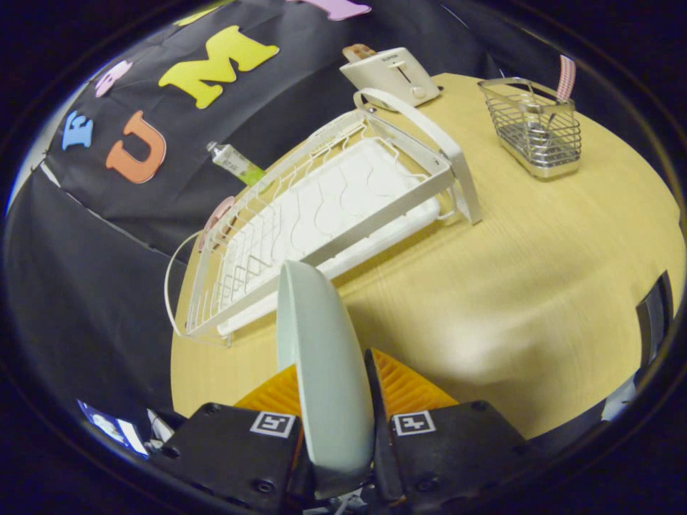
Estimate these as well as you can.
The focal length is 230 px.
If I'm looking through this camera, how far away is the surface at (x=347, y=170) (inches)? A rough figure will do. 14 inches
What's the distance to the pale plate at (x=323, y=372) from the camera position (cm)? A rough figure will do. 8 centimeters
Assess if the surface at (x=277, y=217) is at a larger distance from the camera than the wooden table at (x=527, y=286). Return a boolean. true
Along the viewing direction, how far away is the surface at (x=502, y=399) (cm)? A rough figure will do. 9 centimeters
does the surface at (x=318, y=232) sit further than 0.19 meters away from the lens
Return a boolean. true
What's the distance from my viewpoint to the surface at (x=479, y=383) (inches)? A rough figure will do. 4 inches
